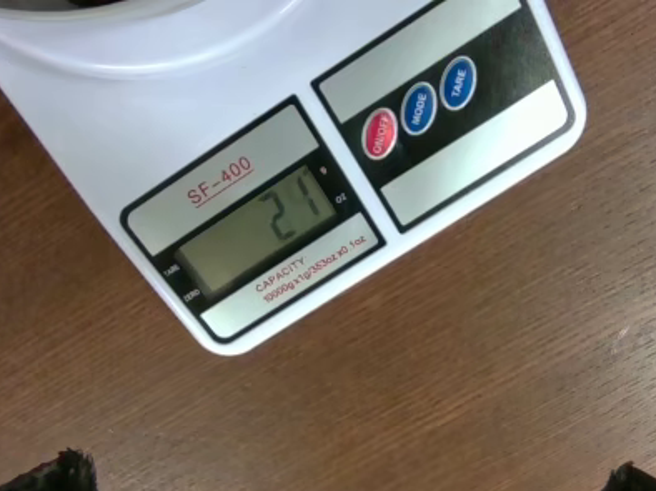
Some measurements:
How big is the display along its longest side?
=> That's around 2.0 inches.
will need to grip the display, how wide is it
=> I'd put it at 0.7 inches.
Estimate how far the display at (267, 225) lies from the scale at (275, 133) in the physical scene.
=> Around 1.1 inches, point to point.
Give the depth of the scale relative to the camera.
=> I'd say 6.6 inches.
